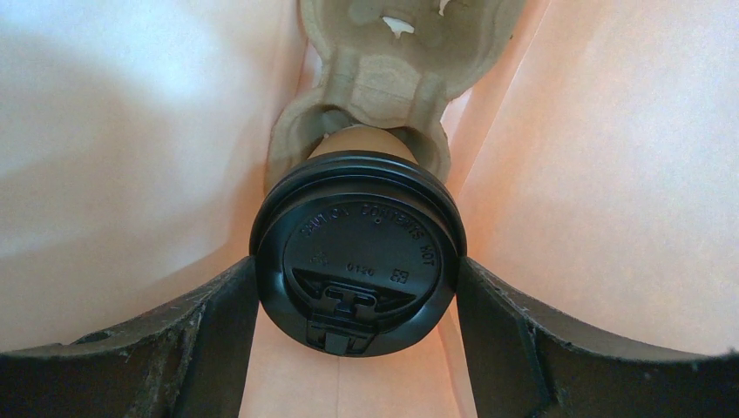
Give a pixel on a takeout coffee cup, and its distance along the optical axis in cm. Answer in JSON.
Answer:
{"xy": [357, 252], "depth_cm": 13.6}

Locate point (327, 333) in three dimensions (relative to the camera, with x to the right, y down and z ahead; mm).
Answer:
(-16, 47, 145)

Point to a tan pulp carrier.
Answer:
[383,78]

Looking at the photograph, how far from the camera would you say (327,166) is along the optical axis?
0.431ft

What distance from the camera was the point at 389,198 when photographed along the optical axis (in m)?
0.126

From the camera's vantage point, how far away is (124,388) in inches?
2.36

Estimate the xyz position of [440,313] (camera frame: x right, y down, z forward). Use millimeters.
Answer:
(27, 39, 146)

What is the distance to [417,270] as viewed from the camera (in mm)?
139

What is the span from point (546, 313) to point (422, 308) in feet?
0.193

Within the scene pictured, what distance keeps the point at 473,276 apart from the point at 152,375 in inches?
3.65

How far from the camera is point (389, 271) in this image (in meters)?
0.139

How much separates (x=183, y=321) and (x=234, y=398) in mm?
44

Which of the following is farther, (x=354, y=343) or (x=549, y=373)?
(x=354, y=343)

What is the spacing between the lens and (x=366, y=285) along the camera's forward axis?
0.463 ft

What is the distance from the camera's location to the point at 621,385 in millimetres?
53

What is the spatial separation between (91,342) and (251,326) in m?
0.062

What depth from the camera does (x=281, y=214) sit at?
0.425 ft

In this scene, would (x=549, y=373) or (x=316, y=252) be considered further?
(x=316, y=252)

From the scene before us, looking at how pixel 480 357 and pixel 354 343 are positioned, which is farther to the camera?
pixel 354 343
